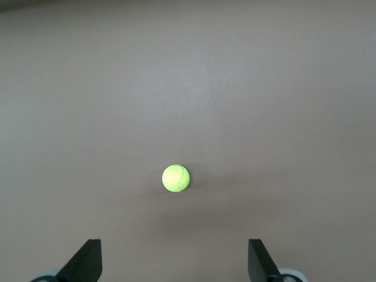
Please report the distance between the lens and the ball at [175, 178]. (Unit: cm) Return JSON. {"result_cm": 57.9}
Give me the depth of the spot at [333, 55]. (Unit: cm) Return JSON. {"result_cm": 59.7}
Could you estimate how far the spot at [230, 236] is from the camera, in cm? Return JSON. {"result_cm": 63.7}
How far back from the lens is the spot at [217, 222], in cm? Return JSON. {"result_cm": 63.6}
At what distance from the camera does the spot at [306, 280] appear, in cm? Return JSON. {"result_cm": 62.6}
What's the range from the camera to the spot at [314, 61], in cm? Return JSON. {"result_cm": 60.0}
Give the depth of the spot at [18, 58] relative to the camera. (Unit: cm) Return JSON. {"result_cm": 63.2}
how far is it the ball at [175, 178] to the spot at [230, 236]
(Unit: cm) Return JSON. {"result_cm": 22.0}
